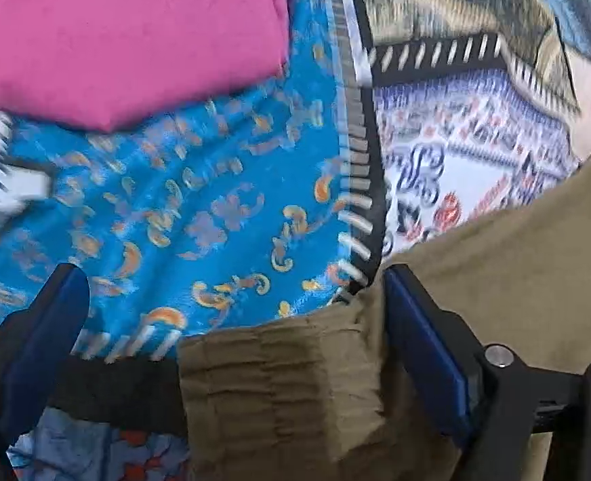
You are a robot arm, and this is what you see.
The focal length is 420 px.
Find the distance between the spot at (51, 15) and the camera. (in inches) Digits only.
8.4
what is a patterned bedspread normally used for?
covering a bed
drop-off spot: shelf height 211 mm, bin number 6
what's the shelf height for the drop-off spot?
the shelf height is 211 mm.
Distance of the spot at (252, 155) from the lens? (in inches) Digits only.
7.6
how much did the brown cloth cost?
i can't tell the price of the brown cloth from a photo.
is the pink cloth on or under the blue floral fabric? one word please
on
